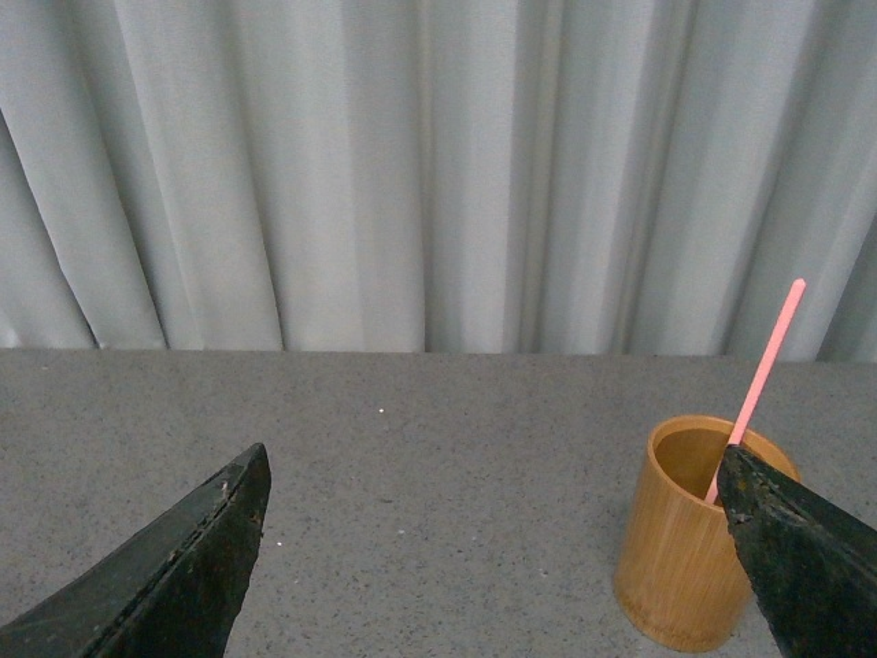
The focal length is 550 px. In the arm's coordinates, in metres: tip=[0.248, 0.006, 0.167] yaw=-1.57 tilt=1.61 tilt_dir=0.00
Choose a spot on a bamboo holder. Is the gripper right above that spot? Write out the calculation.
Bamboo holder: at (692, 536)
Where the gripper would land: below the image
Gap right in the image ~ 0.126 m
Gap up in the image ~ 0.135 m
Image right, in the arm's axes = (cos(yaw), sin(yaw)) = (cos(-1.57), sin(-1.57)) = (0.001, -1.000)
Image up, in the arm's axes = (-sin(yaw), cos(yaw)) = (1.000, 0.001)
Move = gap right * image right + gap up * image up = 0.126 * (0.001, -1.000) + 0.135 * (1.000, 0.001) = (0.135, -0.126) m
New position = tip + move = (0.248, 0.006) + (0.135, -0.126) = (0.383, -0.120) m
Distance to move = sqrt(0.135**2 + (-0.126)**2) = 0.185 m
Lined up (within 0.02 m)? 0.185 >= 0.02, so no
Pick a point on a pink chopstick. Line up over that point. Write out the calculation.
Pink chopstick: at (763, 365)
Where the gripper would land: below the image
Gap right in the image ~ 0.183 m
Gap up in the image ~ 0.201 m
Image right, in the arm's axes = (cos(yaw), sin(yaw)) = (cos(-1.57), sin(-1.57)) = (0.001, -1.000)
Image up, in the arm's axes = (-sin(yaw), cos(yaw)) = (1.000, 0.001)
Move = gap right * image right + gap up * image up = 0.183 * (0.001, -1.000) + 0.201 * (1.000, 0.001) = (0.201, -0.183) m
New position = tip + move = (0.248, 0.006) + (0.201, -0.183) = (0.449, -0.177) m
Distance to move = sqrt(0.201**2 + (-0.183)**2) = 0.272 m
Already lined up (within 0.02 m)? 0.272 >= 0.02, so no
